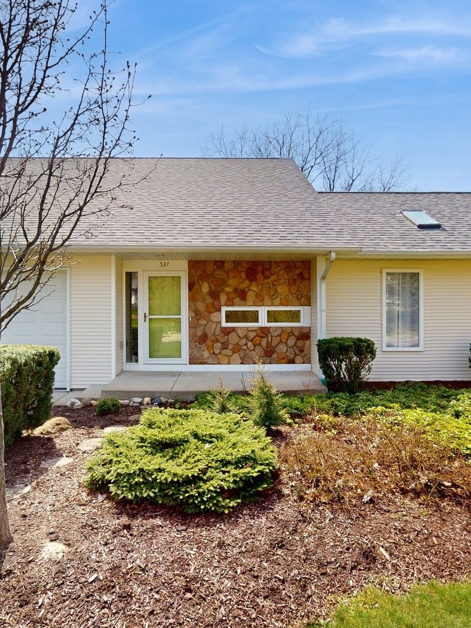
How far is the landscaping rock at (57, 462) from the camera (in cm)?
408.2
